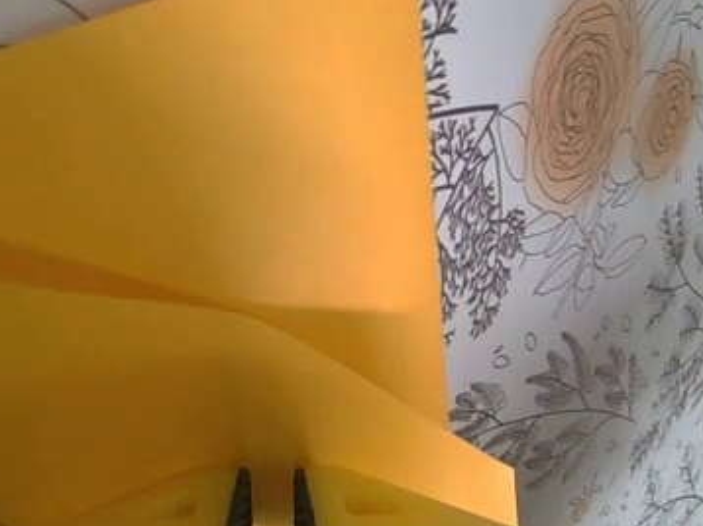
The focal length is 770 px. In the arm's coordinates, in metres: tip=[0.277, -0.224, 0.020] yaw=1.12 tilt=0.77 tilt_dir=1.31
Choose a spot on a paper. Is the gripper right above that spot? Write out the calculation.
Paper: pixel (114, 238)
Where the gripper would land: (272, 498)
Error right in the picture ≈ -0.017 m
Error up in the picture ≈ 0.037 m
Picture right, in the arm's axes = (cos(yaw), sin(yaw)) = (cos(1.12), sin(1.12)) = (0.436, 0.900)
Picture up, in the arm's axes = (-sin(yaw), cos(yaw)) = (-0.900, 0.436)
Move = error right × picture right + error up × picture up = -0.017 × (0.436, 0.900) + 0.037 × (-0.900, 0.436) = (-0.041, 0.001) m
Target = tip + move = (0.277, -0.224) + (-0.041, 0.001) = (0.236, -0.223) m
Length of the move = √((-0.041)² + 0.001²) = 0.041 m
Lined up (within 0.02 m)? 0.041 ≥ 0.02, so no
